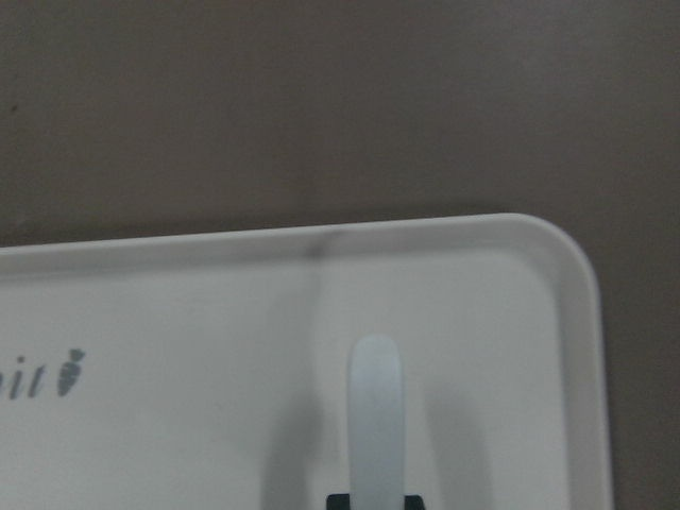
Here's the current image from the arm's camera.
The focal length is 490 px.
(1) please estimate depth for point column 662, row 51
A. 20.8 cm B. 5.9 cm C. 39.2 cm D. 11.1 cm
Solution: A
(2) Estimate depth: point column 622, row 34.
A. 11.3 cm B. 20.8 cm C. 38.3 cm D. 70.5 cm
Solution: B
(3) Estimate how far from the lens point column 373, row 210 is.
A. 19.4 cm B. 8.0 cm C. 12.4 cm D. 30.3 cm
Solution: A
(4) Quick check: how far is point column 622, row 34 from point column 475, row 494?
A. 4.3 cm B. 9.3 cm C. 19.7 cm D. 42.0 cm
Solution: C
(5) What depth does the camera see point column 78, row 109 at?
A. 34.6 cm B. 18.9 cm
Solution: B
